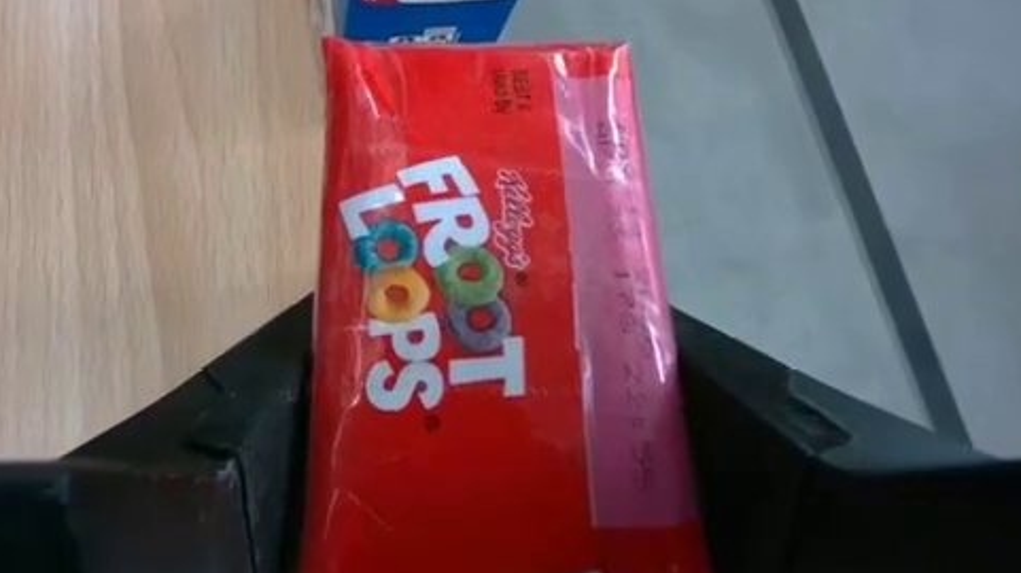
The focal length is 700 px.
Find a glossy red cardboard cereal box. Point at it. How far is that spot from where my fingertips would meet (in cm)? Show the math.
Where the fingertips would meet: pixel (499, 330), depth ≈ 10.9 cm
Glossy red cardboard cereal box: pixel (502, 476), depth ≈ 7.7 cm
Ahead = object depth - fingertip depth = 7.7 - 10.9 = -3.2 cm
Right of the fingertips ≈ -0.3 cm
Down from the fingertips ≈ 1.1 cm
Straight-line distance = sqrt(ahead^2 + right^2 + down^2) = sqrt((-3.2)^2 + (-0.3)^2 + 1.1^2) = 3.4 cm
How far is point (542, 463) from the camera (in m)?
0.078
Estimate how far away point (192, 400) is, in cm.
7.0
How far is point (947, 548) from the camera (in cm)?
4.6
